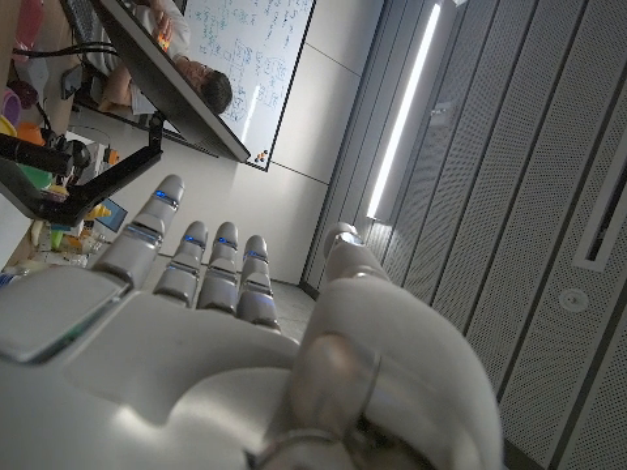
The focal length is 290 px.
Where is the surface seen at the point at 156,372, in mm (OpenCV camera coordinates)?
(-31, 25, 52)

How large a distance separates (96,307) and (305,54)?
2.444 m

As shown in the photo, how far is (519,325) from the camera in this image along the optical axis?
4.030ft

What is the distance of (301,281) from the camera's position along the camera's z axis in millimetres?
2573

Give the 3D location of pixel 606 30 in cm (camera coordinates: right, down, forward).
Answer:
(104.6, -68.3, 122.0)

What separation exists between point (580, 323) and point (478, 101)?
1.012 m

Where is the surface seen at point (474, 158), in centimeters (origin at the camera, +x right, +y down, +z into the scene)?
(76.3, -33.9, 152.7)

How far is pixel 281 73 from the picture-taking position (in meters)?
2.001

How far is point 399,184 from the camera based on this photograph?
1890 mm

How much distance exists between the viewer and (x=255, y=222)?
2.262 m

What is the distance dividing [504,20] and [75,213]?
195.4cm

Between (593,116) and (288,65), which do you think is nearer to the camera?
(593,116)

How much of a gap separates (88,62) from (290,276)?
1.887 meters

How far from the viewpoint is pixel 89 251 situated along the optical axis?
107.0 cm

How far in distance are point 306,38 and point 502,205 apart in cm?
166.6

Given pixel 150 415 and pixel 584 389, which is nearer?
pixel 150 415

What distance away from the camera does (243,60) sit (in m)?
1.862

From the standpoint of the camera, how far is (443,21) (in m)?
1.773

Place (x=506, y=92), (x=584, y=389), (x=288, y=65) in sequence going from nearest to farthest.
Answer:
(x=584, y=389) < (x=506, y=92) < (x=288, y=65)

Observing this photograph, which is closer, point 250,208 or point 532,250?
point 532,250

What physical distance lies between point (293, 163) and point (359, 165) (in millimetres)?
510

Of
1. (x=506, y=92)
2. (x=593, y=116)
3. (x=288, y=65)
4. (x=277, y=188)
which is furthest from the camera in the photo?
(x=277, y=188)

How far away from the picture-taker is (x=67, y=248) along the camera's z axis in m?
0.983
